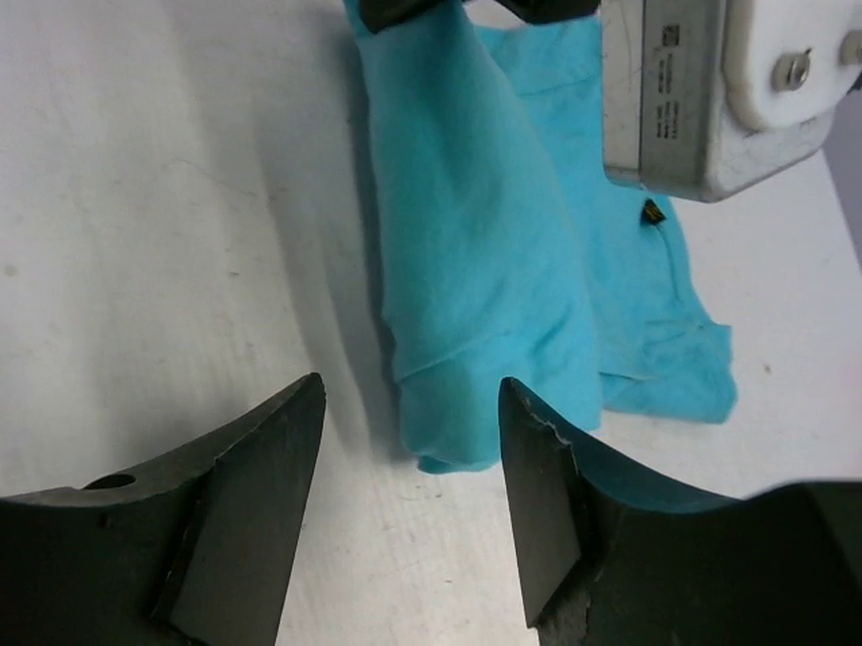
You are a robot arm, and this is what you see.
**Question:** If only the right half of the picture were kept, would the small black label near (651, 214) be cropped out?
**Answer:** No.

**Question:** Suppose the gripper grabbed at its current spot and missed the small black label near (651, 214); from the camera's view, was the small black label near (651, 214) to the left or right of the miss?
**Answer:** Right.

